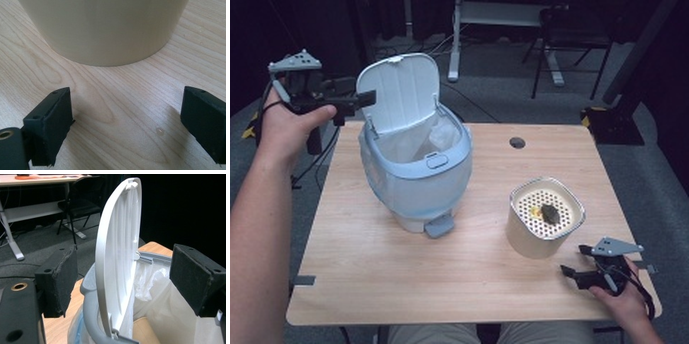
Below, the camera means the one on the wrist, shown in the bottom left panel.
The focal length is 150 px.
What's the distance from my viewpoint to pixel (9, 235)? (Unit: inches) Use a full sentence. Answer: Seen from the camera, pixel (9, 235) lies at a depth of 66.4 inches.
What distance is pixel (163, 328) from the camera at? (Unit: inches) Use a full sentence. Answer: In camera coordinates, pixel (163, 328) has a depth of 12.5 inches.
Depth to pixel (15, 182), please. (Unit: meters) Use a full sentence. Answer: In camera coordinates, pixel (15, 182) has a depth of 1.311 meters.
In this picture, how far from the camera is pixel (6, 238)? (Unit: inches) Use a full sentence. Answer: Pixel (6, 238) sits 72.8 inches from the camera.
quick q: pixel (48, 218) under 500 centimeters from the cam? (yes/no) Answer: Yes
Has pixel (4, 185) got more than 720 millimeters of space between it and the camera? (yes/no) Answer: Yes
